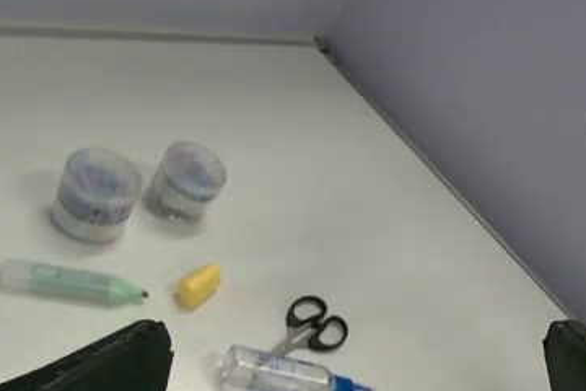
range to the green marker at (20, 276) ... 45.1 centimetres
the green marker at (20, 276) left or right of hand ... left
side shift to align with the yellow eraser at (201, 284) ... left: 14.2 centimetres
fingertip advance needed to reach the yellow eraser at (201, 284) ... 23.6 centimetres
